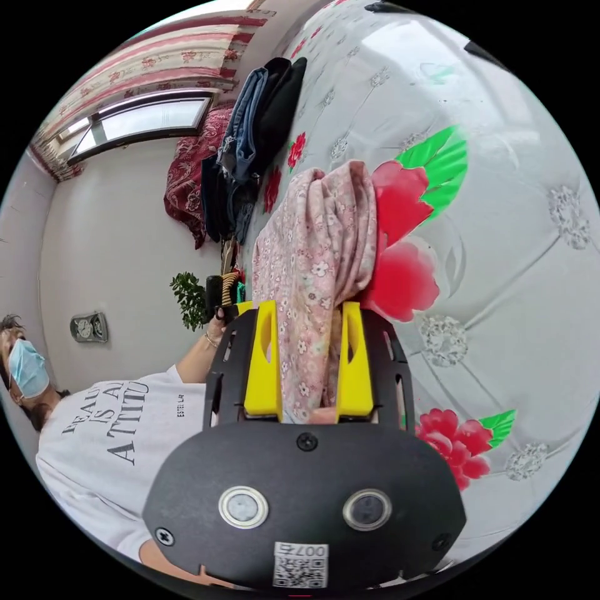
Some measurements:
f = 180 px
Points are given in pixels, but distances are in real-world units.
Straight-line distance, point (210, 193) to point (184, 177): 86 cm.
Between point (184, 177) and point (229, 289), the one lying at greater depth is point (184, 177).
Comparing how far point (210, 193) and point (427, 243) are from the camera, the nearer is point (427, 243).
From the camera's viewpoint, the farther of point (171, 254) and point (437, 240) is point (171, 254).
Looking through the camera, point (452, 369) is about 8 cm away.
